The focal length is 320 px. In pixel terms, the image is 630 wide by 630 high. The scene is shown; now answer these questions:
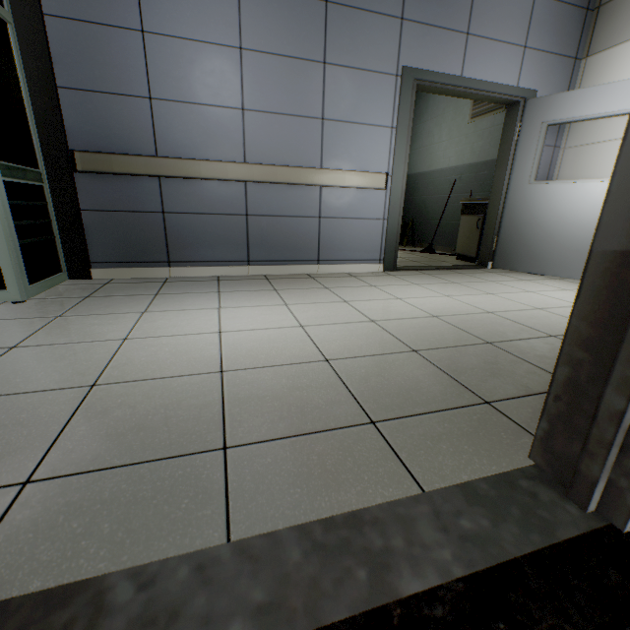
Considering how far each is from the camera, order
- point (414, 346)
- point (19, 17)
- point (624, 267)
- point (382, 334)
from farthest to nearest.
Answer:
1. point (19, 17)
2. point (382, 334)
3. point (414, 346)
4. point (624, 267)

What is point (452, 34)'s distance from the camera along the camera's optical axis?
3.40 meters

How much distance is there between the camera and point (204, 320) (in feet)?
6.77

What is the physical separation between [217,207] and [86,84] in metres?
1.39

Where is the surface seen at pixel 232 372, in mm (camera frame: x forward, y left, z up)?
(1416, 369, -259)

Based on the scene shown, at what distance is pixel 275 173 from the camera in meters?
3.26

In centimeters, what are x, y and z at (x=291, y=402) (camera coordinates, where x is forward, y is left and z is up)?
(121, 9, -33)

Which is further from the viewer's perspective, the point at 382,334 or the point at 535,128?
the point at 535,128

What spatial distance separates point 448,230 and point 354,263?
3.42 metres

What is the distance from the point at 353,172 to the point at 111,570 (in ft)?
11.9

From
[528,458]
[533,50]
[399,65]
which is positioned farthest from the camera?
[533,50]

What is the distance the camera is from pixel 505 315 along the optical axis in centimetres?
238

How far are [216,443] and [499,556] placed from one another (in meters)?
0.78

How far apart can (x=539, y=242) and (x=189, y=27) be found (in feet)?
14.4

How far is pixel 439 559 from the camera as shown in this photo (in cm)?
67

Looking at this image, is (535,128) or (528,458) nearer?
(528,458)

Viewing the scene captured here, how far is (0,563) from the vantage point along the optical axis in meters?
0.64

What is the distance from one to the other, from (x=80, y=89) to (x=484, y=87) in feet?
13.6

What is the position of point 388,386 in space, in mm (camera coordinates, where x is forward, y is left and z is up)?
(1344, -313, -304)

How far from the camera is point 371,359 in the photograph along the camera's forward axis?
5.20 feet

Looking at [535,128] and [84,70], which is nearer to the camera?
[84,70]

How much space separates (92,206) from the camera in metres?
2.95

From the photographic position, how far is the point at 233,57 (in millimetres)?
2912
